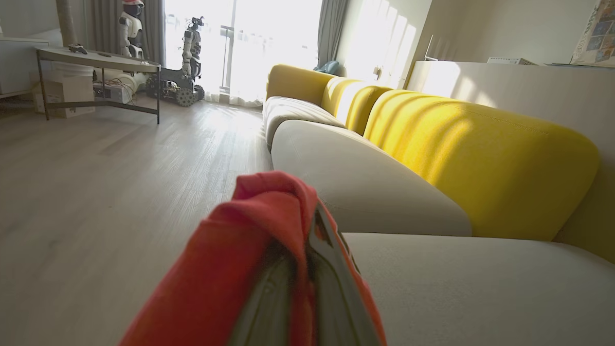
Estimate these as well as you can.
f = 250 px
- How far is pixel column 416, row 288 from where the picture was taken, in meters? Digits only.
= 0.43
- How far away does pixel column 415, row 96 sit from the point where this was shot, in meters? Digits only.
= 1.38
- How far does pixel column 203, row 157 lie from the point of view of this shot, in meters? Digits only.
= 1.69
